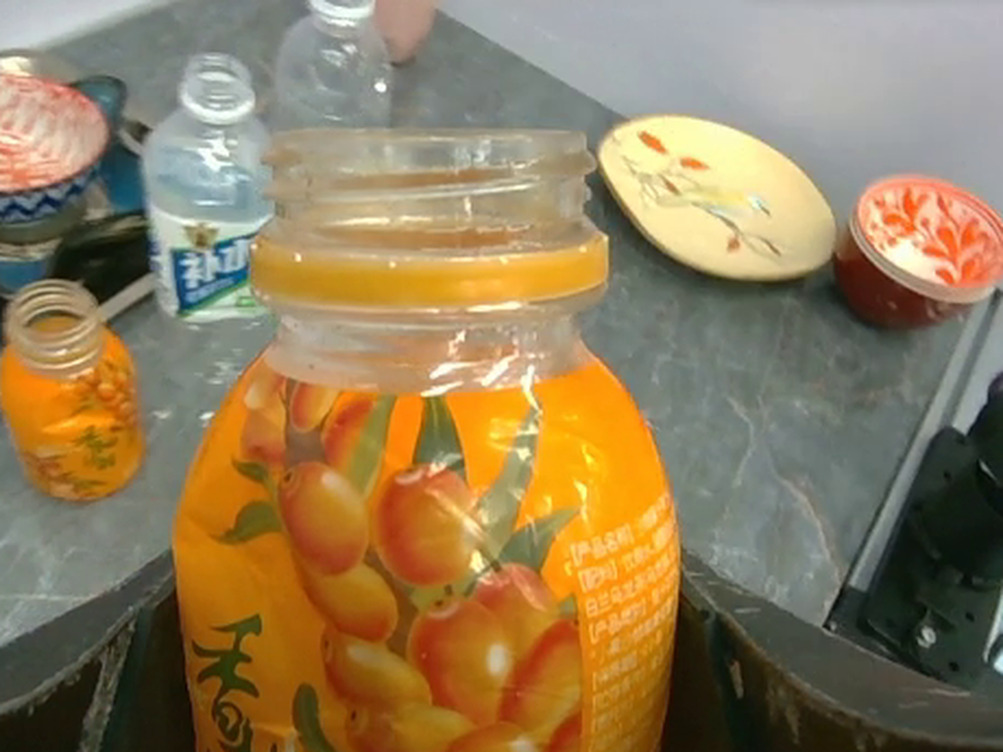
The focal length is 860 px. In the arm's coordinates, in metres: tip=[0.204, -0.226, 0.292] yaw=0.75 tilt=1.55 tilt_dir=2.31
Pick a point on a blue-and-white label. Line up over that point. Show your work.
Blue-and-white label: pixel (199, 258)
Where the gripper would land: (433, 536)
Gap right in the image ≈ -0.089 m
Gap up in the image ≈ 0.244 m
Image right, in the arm's axes = (cos(yaw), sin(yaw)) = (cos(0.75), sin(0.75)) = (0.732, 0.682)
Image up, in the arm's axes = (-sin(yaw), cos(yaw)) = (-0.682, 0.732)
Move = gap right * image right + gap up * image up = -0.089 * (0.732, 0.682) + 0.244 * (-0.682, 0.732) = (-0.232, 0.118) m
Goal = tip + move = (0.204, -0.226) + (-0.232, 0.118) = (-0.028, -0.108) m
Length of the move = sqrt((-0.232)^2 + 0.118^2) = 0.260 m
Already lined up (within 0.02 m)? 0.260 >= 0.02, so no
